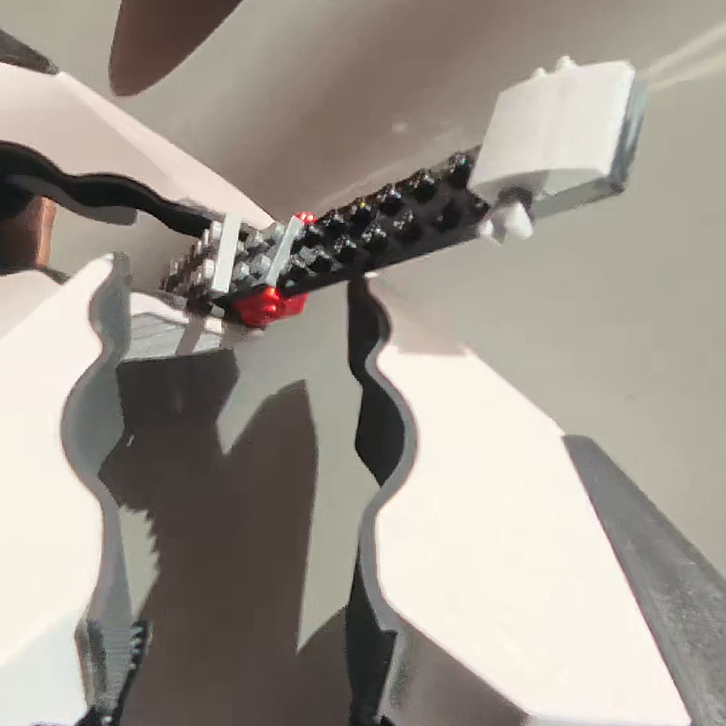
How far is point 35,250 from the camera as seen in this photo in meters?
0.215

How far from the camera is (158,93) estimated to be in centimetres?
23.4

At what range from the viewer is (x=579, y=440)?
9.9 centimetres

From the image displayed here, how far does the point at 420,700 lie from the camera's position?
0.242 feet

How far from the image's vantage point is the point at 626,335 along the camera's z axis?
0.138m

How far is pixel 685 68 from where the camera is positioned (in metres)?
0.141
